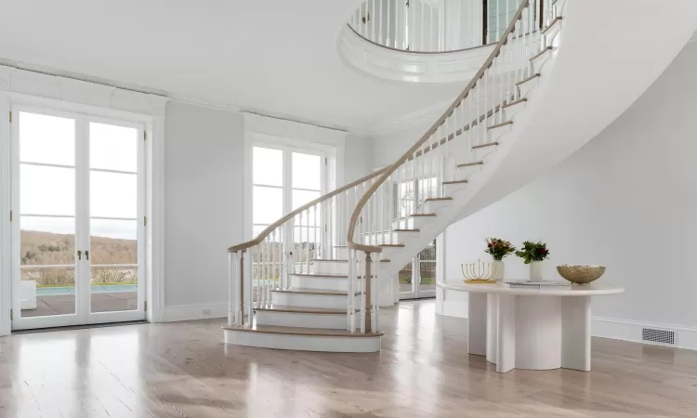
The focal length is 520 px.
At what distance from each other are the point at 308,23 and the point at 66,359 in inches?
141

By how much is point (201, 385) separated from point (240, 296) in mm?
1631

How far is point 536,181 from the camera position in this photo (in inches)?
244

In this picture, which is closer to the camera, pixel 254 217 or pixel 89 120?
pixel 89 120

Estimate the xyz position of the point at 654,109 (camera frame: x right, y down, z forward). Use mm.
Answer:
(3054, -996, 5223)

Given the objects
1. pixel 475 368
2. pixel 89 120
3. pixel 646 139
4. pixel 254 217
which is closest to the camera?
pixel 475 368

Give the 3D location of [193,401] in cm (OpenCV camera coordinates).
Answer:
(-95, 118, 321)

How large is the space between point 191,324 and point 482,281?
3755mm

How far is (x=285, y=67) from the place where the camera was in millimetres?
5891

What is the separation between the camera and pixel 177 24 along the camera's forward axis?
187 inches

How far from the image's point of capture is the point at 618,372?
399 centimetres

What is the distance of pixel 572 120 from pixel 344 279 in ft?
8.72

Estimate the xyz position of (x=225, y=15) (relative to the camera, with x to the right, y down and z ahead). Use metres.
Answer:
(-1.08, -1.70, 4.59)

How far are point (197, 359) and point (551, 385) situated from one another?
278cm

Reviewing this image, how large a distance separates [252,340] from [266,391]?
1.54 metres

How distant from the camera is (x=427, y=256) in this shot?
940 cm

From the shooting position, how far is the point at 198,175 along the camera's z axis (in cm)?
697

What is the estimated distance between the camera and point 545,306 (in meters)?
3.97

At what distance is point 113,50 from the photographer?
5.38 metres

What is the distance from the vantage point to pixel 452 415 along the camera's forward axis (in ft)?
9.69

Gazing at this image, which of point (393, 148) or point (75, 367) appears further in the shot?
point (393, 148)

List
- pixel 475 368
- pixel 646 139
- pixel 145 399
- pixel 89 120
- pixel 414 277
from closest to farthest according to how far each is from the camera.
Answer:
pixel 145 399
pixel 475 368
pixel 646 139
pixel 89 120
pixel 414 277

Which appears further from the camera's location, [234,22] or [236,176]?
[236,176]
